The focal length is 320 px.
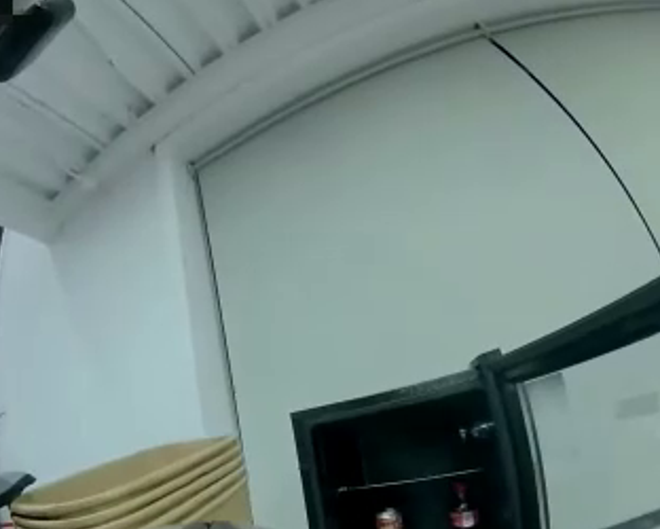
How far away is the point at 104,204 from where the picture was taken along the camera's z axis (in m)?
1.805

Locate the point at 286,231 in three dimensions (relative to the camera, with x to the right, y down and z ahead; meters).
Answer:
(-0.197, -0.157, 1.553)

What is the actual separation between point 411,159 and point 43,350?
2.410m

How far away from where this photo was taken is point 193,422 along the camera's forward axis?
3.374 feet

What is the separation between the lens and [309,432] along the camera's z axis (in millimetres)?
574

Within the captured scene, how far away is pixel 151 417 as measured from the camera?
3.547 ft

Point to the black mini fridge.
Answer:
(419, 475)

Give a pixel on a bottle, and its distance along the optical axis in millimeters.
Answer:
(462, 517), 587 millimeters

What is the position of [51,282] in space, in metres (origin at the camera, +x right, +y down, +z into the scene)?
(-1.912, 0.003, 1.716)

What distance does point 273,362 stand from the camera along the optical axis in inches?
51.06

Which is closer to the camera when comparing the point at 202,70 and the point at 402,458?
the point at 402,458

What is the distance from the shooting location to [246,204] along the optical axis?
5.560 ft

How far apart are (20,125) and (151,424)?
204.6 centimetres

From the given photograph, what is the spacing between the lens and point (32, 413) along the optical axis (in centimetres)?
129.6

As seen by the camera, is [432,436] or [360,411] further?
[432,436]

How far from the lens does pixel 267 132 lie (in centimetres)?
186.6

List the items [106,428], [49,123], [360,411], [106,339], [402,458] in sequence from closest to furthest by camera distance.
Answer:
[360,411] → [402,458] → [106,428] → [106,339] → [49,123]

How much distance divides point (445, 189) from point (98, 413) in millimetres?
1918

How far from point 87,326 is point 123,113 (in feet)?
4.542
